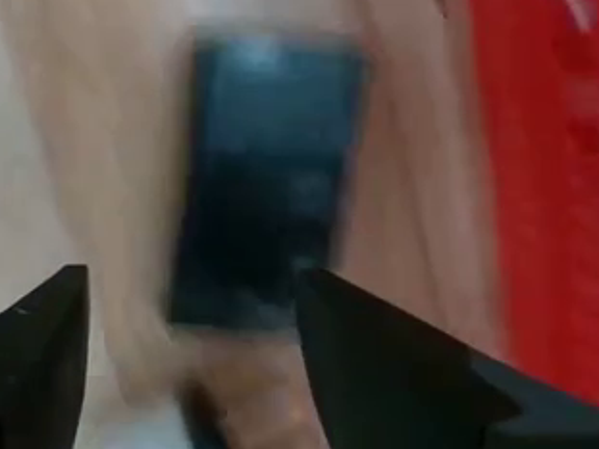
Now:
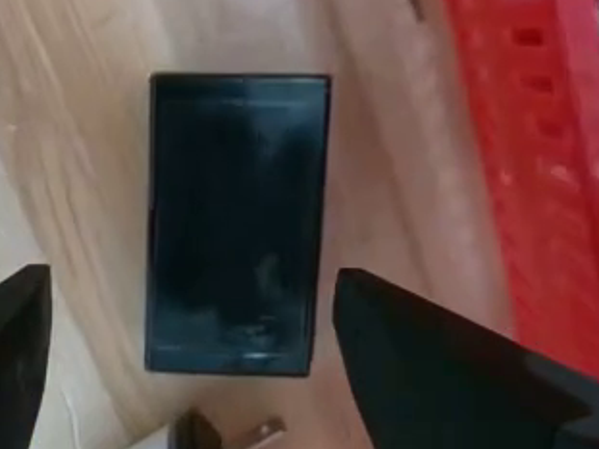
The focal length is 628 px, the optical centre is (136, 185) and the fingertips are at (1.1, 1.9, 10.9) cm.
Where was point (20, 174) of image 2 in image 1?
[42, 117]
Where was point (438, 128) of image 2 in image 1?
[451, 122]
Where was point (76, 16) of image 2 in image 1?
out of view
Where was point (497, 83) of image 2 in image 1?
[519, 78]
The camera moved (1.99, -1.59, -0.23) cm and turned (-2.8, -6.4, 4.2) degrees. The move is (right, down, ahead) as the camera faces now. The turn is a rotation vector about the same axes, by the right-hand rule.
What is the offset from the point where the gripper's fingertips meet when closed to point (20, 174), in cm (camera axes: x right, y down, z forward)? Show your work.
In image 1: (42, 117)
Lens distortion: small
With the camera's turn undone = (42, 117) rotated by (2.8, 6.4, -4.2) degrees = (107, 91)
Disparity in x = 107 − 20 = 87 px
Pixels from centre = 107 − 136 = -29 px
Depth = (focal length × move right − pixels from centre × move ahead) / disparity = (628 × 1.99 − (-29) × (-0.23)) / 87 = (1249.72 − 6.67) / 87 = 1243.05 / 87 = 14.3 cm
Right of the camera = (x − centre x) × depth / focal length = (20 − 136) × 14.3 / 628 = -2.6 cm
Down from the camera = (y − centre y) × depth / focal length = (174 − 185) × 14.3 / 628 = -0.3 cm
From the fingertips = (right, down, depth) − fingertips = (-2.6, -0.3, 14.3) − (1.1, 1.9, 10.9) = (-3.7, -2.2, 3.4) cm
If I closed now, would that point be between the fingertips? no
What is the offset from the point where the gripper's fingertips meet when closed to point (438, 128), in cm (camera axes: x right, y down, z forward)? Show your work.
In image 1: (451, 122)
Lens distortion: small
With the camera's turn undone = (451, 122) rotated by (2.8, 6.4, -4.2) degrees = (540, 58)
Disparity in x = 540 − 438 = 102 px
Pixels from centre = 540 − 136 = 404 px
Depth = (focal length × move right − pixels from centre × move ahead) / disparity = (628 × 1.99 − 404 × (-0.23)) / 102 = (1249.72 − (-92.92)) / 102 = 1342.64 / 102 = 13.2 cm
Right of the camera = (x − centre x) × depth / focal length = (438 − 136) × 13.2 / 628 = 6.3 cm
Down from the camera = (y − centre y) × depth / focal length = (128 − 185) × 13.2 / 628 = -1.2 cm
From the fingertips = (right, down, depth) − fingertips = (6.3, -1.2, 13.2) − (1.1, 1.9, 10.9) = (5.2, -3.1, 2.3) cm
If I closed now, would that point be between the fingertips? no
